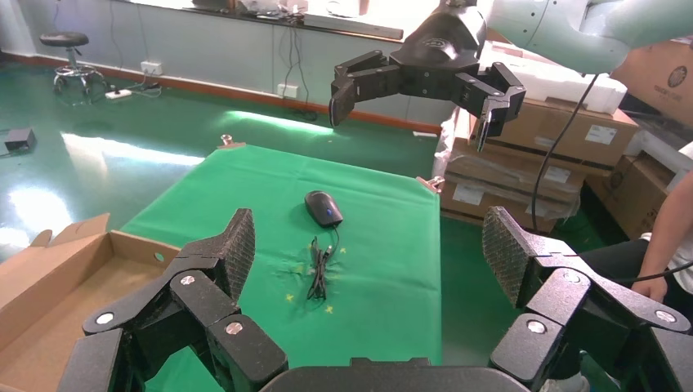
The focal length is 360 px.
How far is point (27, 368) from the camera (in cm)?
44.1
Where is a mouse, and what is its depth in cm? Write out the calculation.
Position in the image: (321, 204)
Edge pixels: (312, 214), (335, 202)
Size in pixels = √((335 − 312)² + (214 − 202)²) = 26 px
Physical size ≈ 5.5 cm
Distance = focal length × physical size / size in pixels = 360 × 5.5 / 26 = 76.2 cm
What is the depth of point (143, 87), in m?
3.404
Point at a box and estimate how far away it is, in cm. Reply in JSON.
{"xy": [75, 271], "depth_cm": 52.8}
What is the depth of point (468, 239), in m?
1.944
